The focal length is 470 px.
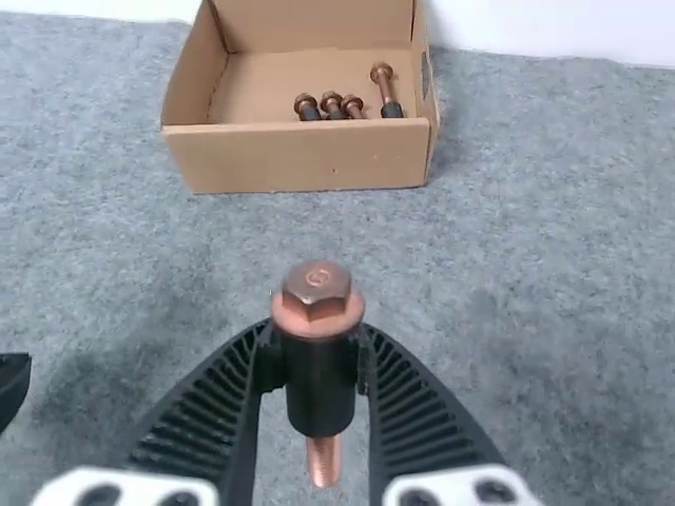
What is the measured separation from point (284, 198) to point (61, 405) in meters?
0.20

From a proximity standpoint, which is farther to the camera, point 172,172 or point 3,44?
point 3,44

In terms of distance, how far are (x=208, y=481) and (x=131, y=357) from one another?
0.26 meters

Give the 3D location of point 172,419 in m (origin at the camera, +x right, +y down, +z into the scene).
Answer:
(-0.033, 0.031, 0.090)

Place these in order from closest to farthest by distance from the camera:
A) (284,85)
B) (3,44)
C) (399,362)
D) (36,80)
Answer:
(399,362) < (284,85) < (36,80) < (3,44)

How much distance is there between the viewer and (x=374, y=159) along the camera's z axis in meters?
0.34

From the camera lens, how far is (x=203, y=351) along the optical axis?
309 millimetres

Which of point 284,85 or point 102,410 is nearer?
point 102,410

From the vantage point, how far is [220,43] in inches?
17.87

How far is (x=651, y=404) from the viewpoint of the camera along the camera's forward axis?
27.5 centimetres

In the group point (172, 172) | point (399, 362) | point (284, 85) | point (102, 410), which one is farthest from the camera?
point (284, 85)

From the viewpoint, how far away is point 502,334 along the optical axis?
0.992 ft

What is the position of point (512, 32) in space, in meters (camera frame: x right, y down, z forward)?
(0.151, -0.203, 0.438)

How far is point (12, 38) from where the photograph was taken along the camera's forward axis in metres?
0.52

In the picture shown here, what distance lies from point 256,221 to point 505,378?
20.6 centimetres

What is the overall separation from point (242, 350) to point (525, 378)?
22.3 cm

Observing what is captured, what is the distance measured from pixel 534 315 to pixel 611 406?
6.6 cm

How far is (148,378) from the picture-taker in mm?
302

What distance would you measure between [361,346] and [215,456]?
0.05 meters

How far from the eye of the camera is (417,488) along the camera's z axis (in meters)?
0.08

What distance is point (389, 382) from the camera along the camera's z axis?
10.6cm

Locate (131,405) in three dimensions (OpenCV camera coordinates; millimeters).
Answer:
(-133, 93, 294)

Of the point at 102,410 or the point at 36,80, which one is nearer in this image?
the point at 102,410
